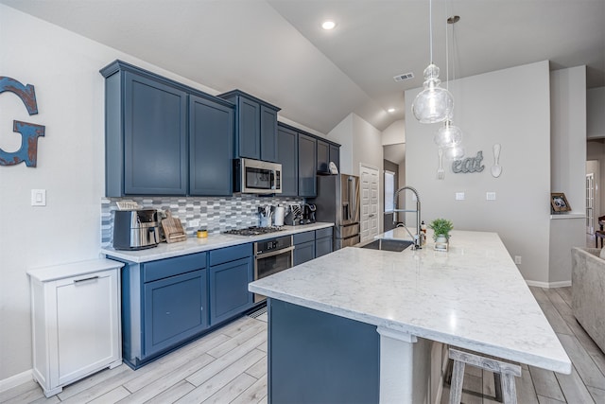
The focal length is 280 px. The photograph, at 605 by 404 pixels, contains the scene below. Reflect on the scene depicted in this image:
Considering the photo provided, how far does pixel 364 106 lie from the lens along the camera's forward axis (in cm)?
538

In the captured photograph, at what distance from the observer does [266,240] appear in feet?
10.3

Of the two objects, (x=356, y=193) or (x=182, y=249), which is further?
(x=356, y=193)

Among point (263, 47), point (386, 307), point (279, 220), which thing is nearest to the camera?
point (386, 307)

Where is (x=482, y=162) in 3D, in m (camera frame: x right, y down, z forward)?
(2.75, -0.61, 4.26)

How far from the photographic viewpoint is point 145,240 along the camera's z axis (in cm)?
227

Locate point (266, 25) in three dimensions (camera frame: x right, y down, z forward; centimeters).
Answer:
(-38, -186, 294)

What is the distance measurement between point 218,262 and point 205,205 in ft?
2.85

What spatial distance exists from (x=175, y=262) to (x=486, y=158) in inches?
175

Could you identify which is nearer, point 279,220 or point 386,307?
point 386,307

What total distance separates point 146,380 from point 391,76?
4701 mm

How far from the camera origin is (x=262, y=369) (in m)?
2.07

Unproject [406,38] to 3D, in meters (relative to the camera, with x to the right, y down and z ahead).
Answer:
(1.23, -1.94, 3.32)

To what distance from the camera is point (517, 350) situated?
29.6 inches

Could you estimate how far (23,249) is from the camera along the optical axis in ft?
6.43

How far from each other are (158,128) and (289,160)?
6.61 ft

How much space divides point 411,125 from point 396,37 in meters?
1.82

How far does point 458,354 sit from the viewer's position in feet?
4.57

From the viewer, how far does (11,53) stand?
1.90 metres

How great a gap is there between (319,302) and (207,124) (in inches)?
92.8

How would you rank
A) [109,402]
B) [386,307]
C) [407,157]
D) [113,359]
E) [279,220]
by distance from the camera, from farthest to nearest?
[407,157]
[279,220]
[113,359]
[109,402]
[386,307]

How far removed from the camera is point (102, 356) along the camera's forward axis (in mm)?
2037

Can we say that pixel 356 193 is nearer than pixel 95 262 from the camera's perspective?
No
